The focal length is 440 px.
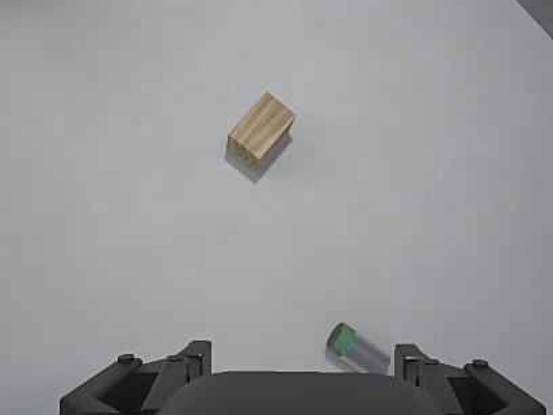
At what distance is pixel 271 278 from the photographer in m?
0.476

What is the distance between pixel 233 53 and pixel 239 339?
321 millimetres

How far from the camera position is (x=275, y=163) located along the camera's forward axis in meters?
0.501

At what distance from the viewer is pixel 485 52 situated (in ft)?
1.884

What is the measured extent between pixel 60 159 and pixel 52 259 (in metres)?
0.102

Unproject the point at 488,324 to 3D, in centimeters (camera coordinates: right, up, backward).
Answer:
(25.0, -13.8, -50.4)

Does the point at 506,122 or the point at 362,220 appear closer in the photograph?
the point at 362,220

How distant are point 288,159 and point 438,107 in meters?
0.208

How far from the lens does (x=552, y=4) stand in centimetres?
176.6

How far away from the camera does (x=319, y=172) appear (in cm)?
50.7

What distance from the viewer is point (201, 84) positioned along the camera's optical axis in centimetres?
50.5

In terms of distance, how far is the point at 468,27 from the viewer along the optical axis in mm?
577

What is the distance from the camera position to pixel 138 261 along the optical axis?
1.507 ft

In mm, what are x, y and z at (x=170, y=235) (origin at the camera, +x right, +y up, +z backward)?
(-111, -29, -469)

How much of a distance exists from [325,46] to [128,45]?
22.8 centimetres

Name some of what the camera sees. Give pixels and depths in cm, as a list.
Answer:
- block (260, 130): 45.5 cm
- battery (357, 350): 44.3 cm
